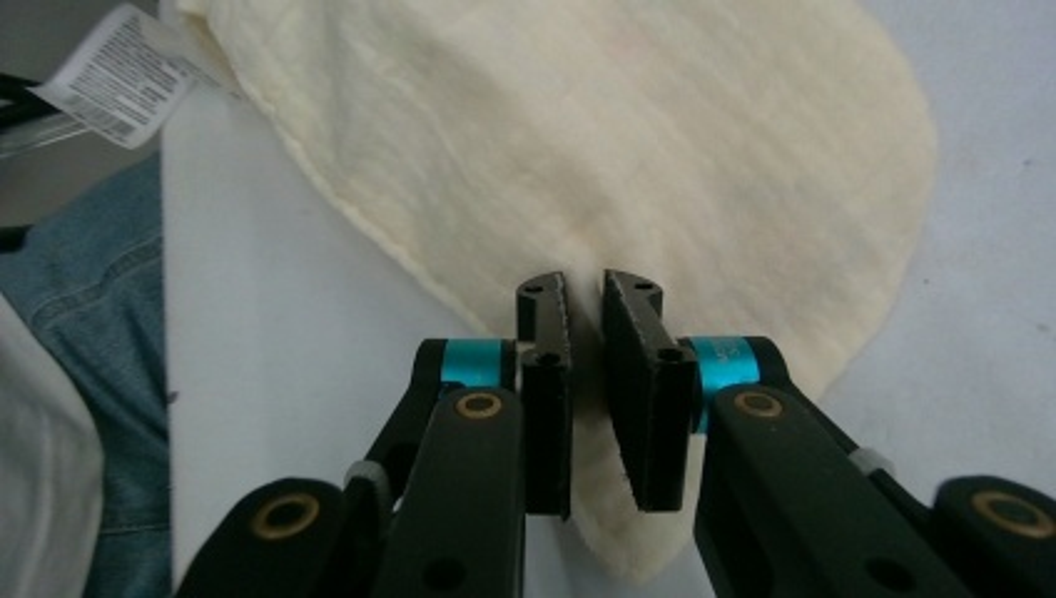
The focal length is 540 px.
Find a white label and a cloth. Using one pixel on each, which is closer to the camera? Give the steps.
White label: at (118, 85), depth ≈ 18.9 cm
Cloth: at (681, 143), depth ≈ 13.3 cm
Depths: 13.3 < 18.9
Closer to the camera: cloth
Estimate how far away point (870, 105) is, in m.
0.13
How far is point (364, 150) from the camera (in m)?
0.15
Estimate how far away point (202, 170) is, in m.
0.17
